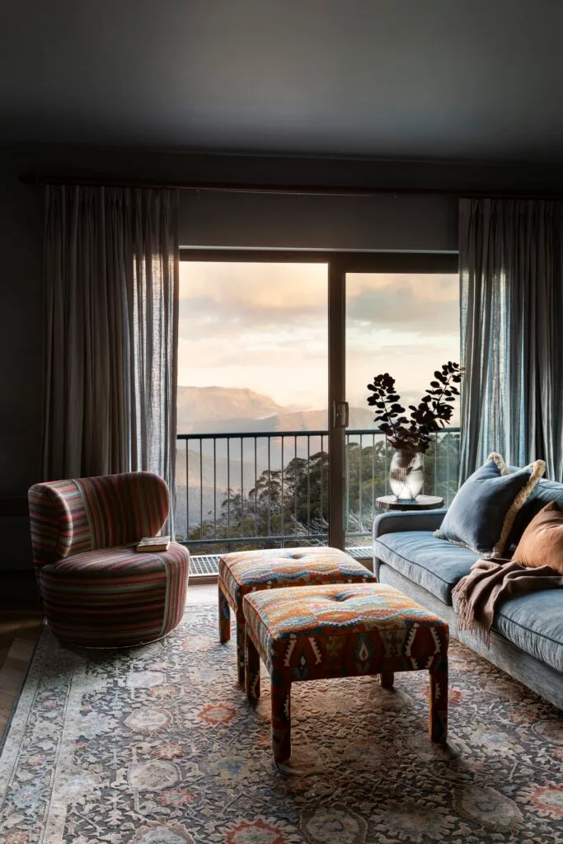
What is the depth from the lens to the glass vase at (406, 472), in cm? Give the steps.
Edge pixels: (406, 449), (406, 500)
Real size across the view ~ 32.5 cm
Size in pixels = 500 - 449 = 51 px
Focal length ~ 760 px
Depth = focal length * real size / size in pixels = 760 * 32.5 / 51 = 484.3 cm
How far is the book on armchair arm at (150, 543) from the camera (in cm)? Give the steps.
Edge pixels: (136, 545), (170, 543)
Real size across the view ~ 18.0 cm
Size in pixels = sqrt((170 - 136)**2 + (545 - 543)**2) = 34 px
Depth = focal length * real size / size in pixels = 760 * 18.0 / 34 = 402.4 cm
